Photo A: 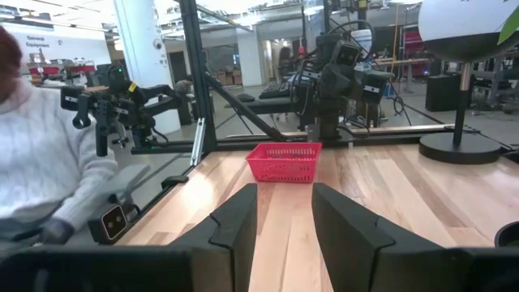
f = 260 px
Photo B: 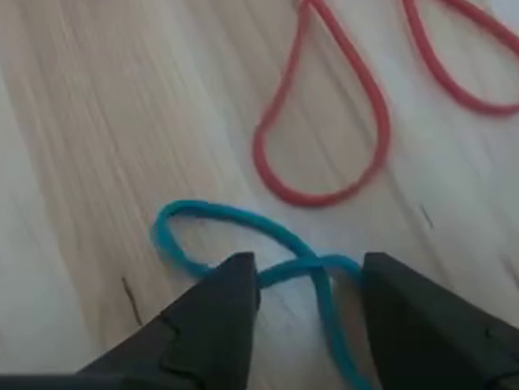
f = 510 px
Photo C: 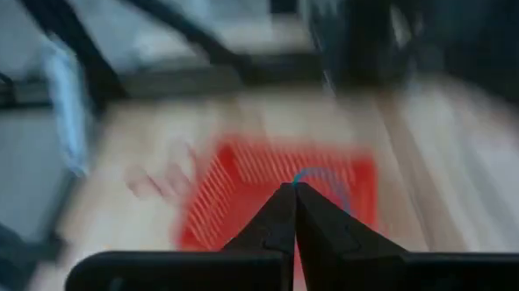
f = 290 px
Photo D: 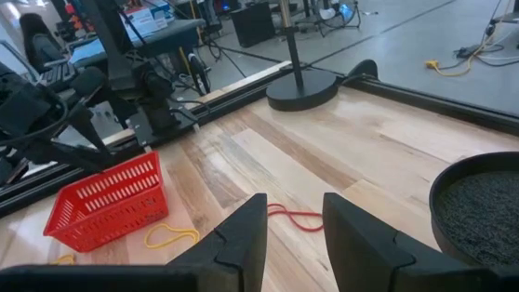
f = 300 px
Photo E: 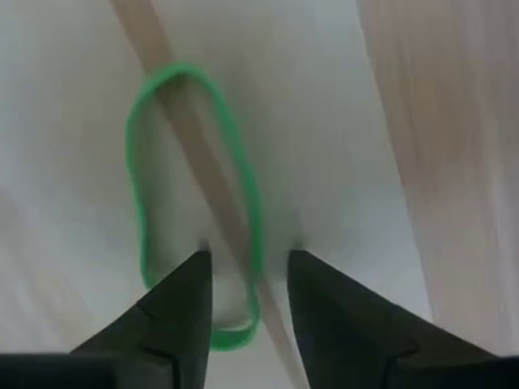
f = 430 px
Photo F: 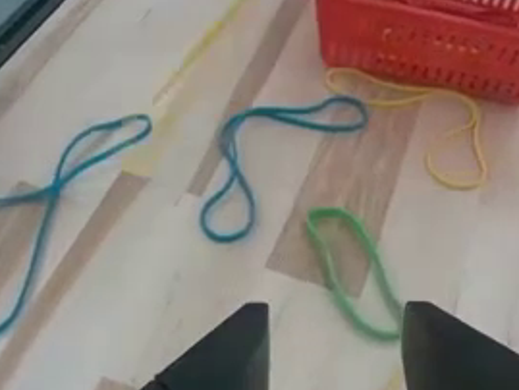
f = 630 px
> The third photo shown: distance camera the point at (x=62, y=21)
0.312m
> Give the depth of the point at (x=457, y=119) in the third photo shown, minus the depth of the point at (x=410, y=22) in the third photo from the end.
-3.508m
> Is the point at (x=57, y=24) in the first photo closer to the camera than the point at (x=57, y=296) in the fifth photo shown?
no
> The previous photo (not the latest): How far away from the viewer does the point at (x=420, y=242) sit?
0.113m
